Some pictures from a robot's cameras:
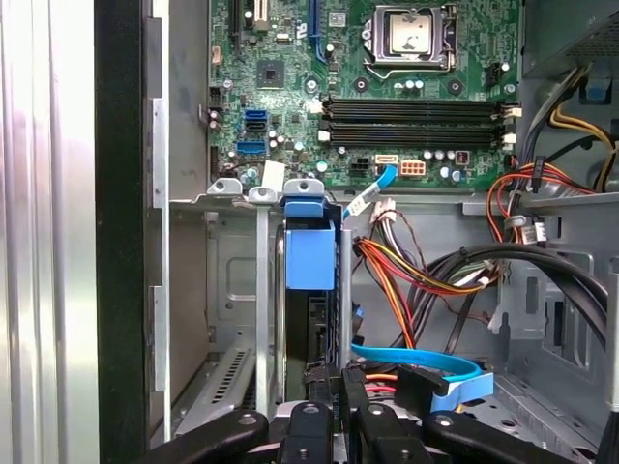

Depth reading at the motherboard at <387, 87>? around 310 mm
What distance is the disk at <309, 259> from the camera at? around 171 mm
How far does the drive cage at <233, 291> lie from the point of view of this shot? around 331 mm
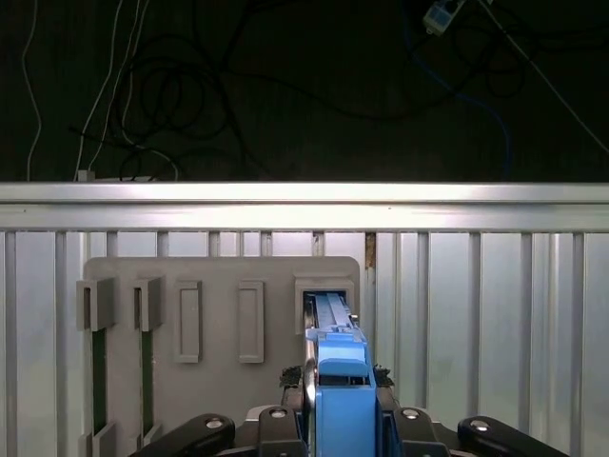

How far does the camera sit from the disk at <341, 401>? around 128 mm
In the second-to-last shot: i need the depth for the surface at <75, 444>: around 338 mm
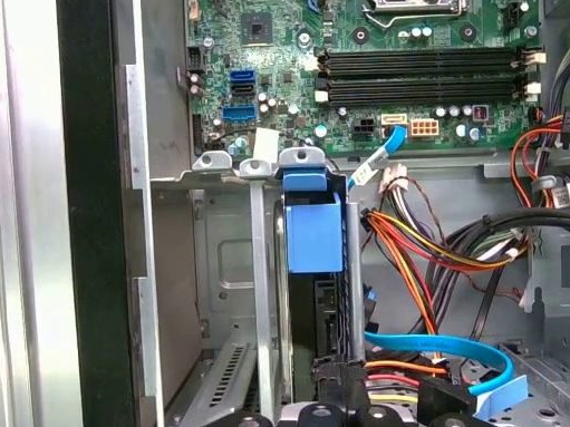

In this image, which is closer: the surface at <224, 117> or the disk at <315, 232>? the disk at <315, 232>
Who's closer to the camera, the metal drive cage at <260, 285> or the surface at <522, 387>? the surface at <522, 387>
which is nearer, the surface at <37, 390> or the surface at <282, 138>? the surface at <37, 390>
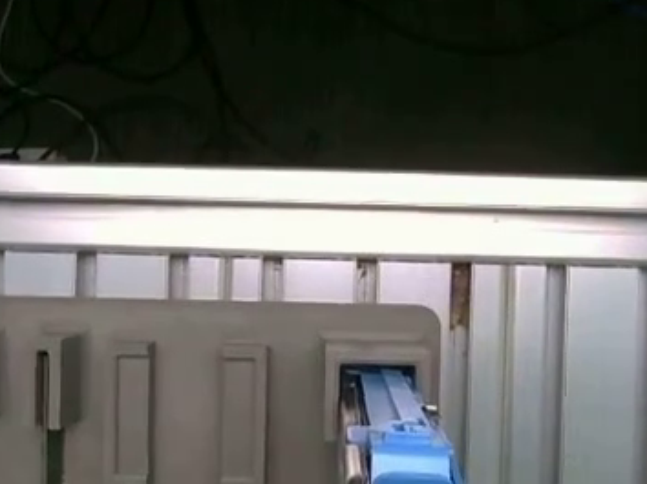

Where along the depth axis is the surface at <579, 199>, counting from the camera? around 305 mm
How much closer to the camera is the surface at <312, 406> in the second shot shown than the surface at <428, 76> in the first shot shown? 178 mm
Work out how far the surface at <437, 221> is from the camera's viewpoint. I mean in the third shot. around 323 mm
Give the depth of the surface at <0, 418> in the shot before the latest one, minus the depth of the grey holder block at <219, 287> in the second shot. -113 mm
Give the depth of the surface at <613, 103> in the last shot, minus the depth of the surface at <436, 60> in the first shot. 836 mm
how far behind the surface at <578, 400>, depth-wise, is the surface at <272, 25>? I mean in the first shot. around 69 mm
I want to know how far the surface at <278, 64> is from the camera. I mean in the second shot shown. around 1119 mm
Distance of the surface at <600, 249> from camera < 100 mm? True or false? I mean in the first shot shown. false
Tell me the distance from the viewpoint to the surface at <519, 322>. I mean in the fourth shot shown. around 305 mm
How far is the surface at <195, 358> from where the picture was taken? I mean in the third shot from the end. around 270 mm
